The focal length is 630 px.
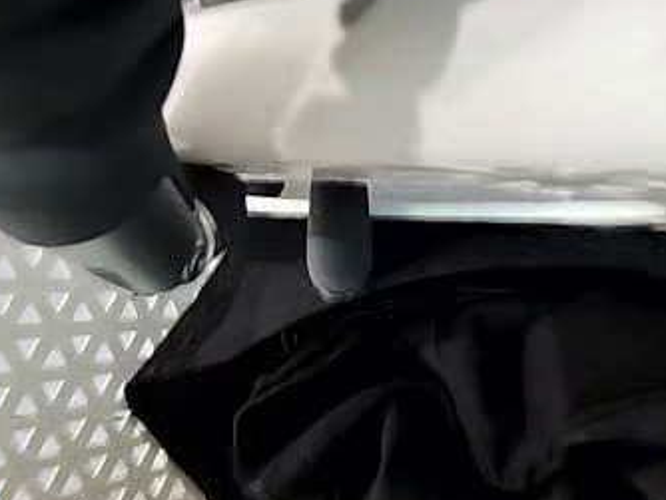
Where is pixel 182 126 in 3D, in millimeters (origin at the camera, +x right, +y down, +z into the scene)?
(-30, -24, 123)

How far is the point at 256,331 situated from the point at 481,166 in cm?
9.7

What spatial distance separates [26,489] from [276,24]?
0.16m

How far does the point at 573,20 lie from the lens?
0.244 feet

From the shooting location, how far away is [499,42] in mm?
80

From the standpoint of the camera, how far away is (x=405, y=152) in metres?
0.09

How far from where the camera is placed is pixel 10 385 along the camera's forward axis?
0.579 feet

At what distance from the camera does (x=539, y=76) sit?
0.258ft

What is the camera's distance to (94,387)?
19.6 centimetres

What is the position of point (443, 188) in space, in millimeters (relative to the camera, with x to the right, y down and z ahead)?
(20, -11, 117)

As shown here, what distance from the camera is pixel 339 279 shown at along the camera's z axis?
12.0 centimetres

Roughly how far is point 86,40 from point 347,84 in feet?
0.16

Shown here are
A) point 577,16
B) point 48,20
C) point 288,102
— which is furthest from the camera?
point 288,102

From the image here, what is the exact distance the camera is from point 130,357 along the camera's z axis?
0.677 ft

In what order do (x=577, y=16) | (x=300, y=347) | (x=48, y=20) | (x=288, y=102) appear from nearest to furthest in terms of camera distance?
(x=48, y=20) → (x=577, y=16) → (x=288, y=102) → (x=300, y=347)

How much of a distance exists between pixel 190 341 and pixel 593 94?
0.447 feet

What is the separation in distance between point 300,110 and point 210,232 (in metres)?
0.03

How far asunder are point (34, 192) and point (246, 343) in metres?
0.11

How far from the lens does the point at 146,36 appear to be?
0.201 ft

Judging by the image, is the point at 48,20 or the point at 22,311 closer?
the point at 48,20

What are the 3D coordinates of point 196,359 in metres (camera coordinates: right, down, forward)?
(-0.040, 0.032, 0.179)

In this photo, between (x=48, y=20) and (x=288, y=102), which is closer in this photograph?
(x=48, y=20)

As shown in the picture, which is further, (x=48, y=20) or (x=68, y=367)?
(x=68, y=367)
